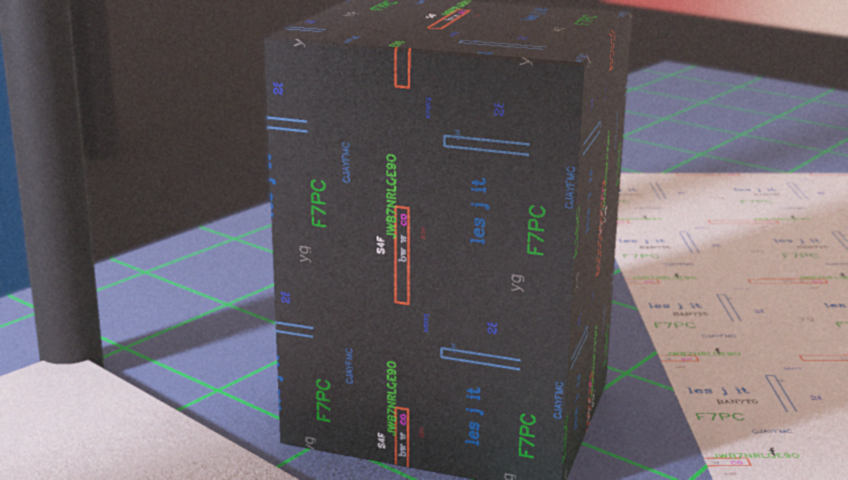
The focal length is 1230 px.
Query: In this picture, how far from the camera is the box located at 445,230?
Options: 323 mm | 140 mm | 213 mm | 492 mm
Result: 323 mm
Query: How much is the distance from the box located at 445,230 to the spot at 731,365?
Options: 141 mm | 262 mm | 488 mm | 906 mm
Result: 141 mm
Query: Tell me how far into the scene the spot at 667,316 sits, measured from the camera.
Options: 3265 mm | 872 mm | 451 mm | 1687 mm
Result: 451 mm
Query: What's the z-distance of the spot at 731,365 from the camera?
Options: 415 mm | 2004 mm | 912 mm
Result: 415 mm
